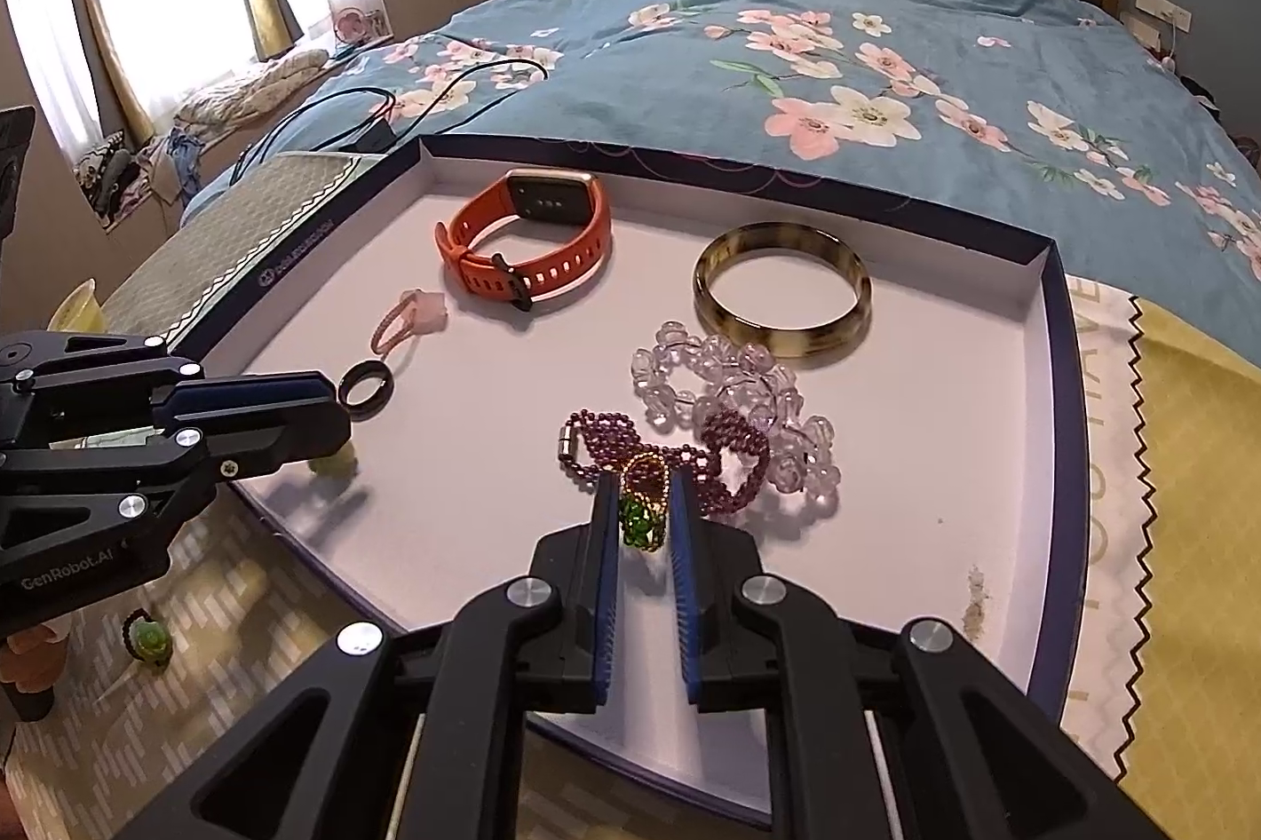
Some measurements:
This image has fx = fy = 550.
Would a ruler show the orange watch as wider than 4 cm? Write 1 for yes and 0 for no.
1
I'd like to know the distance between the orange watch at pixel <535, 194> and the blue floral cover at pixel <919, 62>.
61.2 cm
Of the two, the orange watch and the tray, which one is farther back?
the orange watch
